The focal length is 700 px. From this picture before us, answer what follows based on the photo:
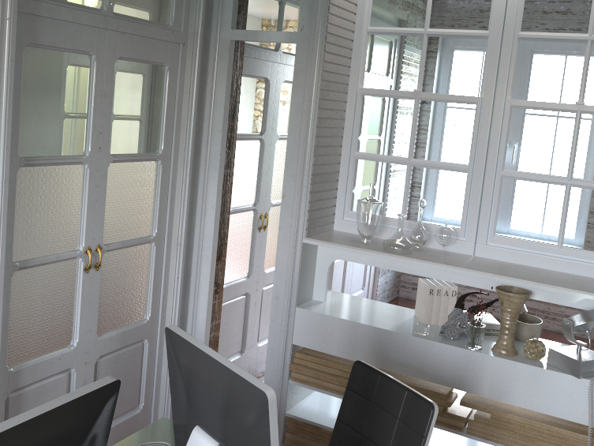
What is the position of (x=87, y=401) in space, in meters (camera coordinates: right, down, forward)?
(-0.43, 0.37, 1.45)

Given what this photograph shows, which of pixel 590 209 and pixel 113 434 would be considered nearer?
pixel 590 209

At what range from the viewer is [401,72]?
3.46m

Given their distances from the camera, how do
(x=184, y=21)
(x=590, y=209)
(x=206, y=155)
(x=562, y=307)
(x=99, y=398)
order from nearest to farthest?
(x=99, y=398), (x=590, y=209), (x=184, y=21), (x=206, y=155), (x=562, y=307)

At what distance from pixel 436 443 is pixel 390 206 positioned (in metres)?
1.15

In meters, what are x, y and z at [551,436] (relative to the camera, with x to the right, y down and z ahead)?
(1.05, 0.87, 2.98)

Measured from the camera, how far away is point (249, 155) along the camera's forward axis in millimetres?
4193

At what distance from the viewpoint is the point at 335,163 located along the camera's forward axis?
359 cm

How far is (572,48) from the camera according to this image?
10.2ft

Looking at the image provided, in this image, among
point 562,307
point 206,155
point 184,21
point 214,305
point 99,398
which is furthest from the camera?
point 562,307

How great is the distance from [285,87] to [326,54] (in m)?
1.20

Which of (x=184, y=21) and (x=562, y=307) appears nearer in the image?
(x=184, y=21)

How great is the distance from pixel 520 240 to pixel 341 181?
36.4 inches

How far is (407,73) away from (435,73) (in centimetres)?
14

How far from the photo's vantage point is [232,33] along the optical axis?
11.3ft

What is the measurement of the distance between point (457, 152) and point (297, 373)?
4.38ft

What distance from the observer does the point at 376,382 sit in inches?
101

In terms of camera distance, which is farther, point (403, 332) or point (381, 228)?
point (381, 228)

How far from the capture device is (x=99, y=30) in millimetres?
2868

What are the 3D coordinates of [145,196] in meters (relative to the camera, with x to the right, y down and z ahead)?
(-0.74, -0.13, 3.36)

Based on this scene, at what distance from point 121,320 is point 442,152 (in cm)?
175

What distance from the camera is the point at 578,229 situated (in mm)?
3184

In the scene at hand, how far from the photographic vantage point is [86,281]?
3.07m
